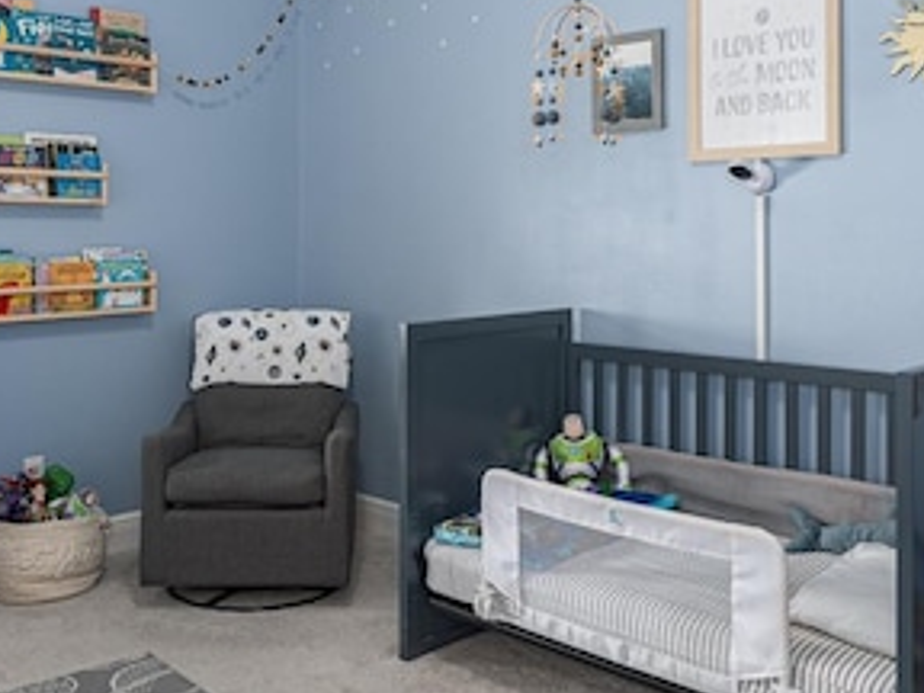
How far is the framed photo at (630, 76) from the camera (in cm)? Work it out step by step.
Opposite edges: (630, 32), (630, 134)
True size ≈ 30.8 cm
Size in the image = 134 − 32 = 102 px
Focal length ≈ 1080 px
Distance = focal length × true size ÷ size in the image = 1080 × 30.8 ÷ 102 = 326.1 cm
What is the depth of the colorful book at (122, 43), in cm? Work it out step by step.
Opposite edges: (91, 8), (149, 89)
True size ≈ 35.5 cm
Size in the image = √((149 − 91)² + (89 − 8)²) = 100 px
Distance = focal length × true size ÷ size in the image = 1080 × 35.5 ÷ 100 = 383.4 cm
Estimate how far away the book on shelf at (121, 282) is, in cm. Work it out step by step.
Opposite edges: (83, 254), (148, 254)
True size ≈ 22.9 cm
Size in the image = 148 − 83 = 65 px
Distance = focal length × true size ÷ size in the image = 1080 × 22.9 ÷ 65 = 380.5 cm
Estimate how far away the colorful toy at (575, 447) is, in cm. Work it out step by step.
Opposite edges: (532, 466), (630, 466)
True size ≈ 27.0 cm
Size in the image = 630 − 532 = 98 px
Distance = focal length × true size ÷ size in the image = 1080 × 27.0 ÷ 98 = 297.6 cm
